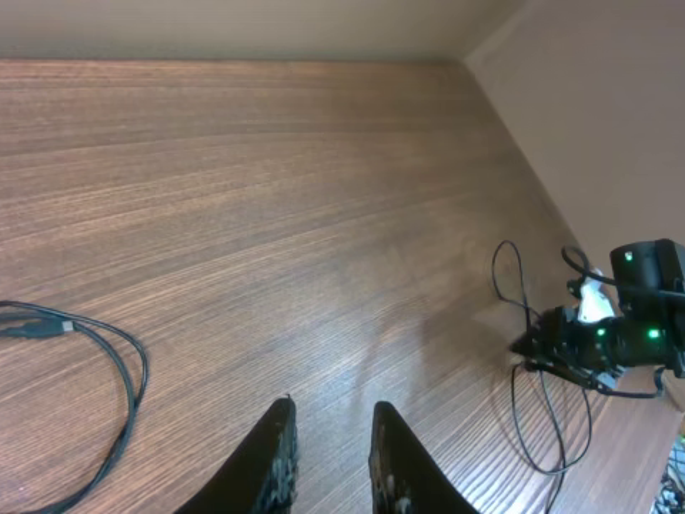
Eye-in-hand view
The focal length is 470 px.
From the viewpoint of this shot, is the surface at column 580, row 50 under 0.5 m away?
nope
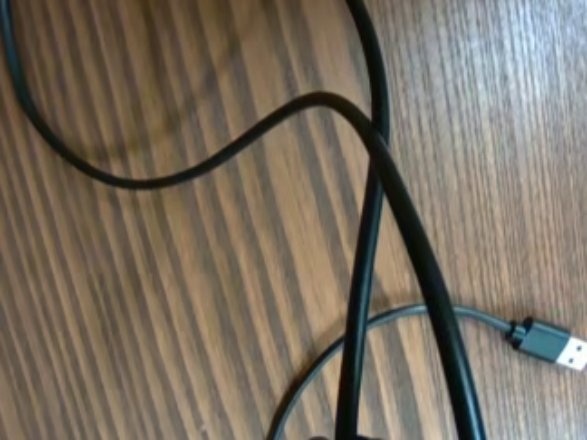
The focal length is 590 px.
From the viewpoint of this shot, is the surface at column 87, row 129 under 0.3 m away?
yep
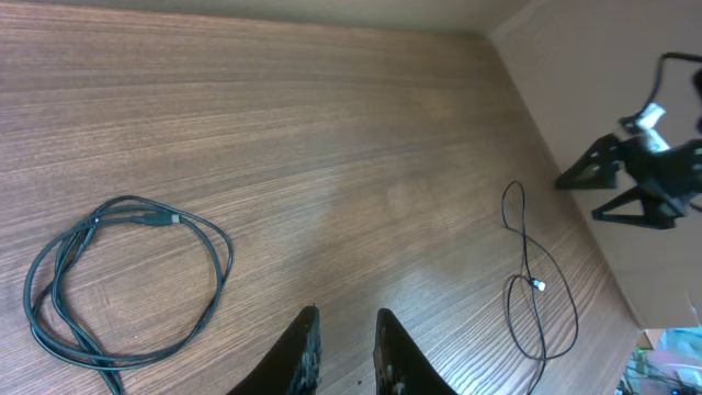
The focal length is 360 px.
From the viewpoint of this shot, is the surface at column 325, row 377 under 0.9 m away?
yep
